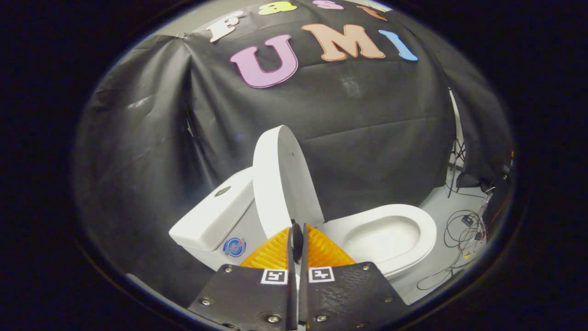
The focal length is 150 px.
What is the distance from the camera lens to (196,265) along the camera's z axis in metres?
0.385

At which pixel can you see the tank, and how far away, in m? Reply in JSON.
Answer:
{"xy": [213, 216], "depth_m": 0.201}

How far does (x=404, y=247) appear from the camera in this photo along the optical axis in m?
0.323

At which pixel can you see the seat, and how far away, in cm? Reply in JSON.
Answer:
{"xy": [415, 220], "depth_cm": 34.6}

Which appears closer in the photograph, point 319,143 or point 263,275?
point 263,275

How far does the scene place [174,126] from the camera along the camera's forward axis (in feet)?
1.488

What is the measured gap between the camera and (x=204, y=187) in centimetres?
53.5

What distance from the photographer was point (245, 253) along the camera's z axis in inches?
8.50

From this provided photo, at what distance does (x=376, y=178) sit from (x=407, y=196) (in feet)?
0.904

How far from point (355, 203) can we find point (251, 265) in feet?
2.576

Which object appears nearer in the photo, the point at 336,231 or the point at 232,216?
the point at 232,216

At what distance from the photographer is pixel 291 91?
0.596 meters

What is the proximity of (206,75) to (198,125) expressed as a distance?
0.345 meters

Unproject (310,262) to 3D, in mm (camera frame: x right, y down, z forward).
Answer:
(8, 69, 83)

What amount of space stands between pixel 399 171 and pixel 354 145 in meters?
0.303

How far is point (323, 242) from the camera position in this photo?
0.109 metres

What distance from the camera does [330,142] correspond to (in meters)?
0.669

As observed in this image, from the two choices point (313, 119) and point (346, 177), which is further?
point (346, 177)

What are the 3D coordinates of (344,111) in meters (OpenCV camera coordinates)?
(0.210, -0.308, 0.610)

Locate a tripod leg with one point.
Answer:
(452, 179)

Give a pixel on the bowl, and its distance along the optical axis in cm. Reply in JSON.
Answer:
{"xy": [383, 234], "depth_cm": 42.4}

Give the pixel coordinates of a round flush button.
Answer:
[222,191]
